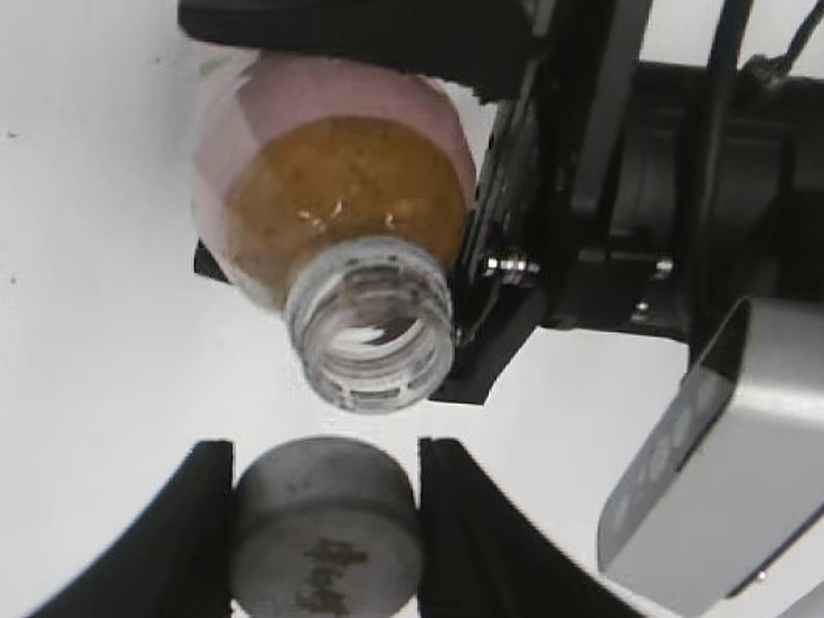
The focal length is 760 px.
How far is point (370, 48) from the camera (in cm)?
14.9
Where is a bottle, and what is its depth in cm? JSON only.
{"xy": [335, 170], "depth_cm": 14.2}
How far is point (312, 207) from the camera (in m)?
0.141
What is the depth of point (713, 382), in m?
0.129
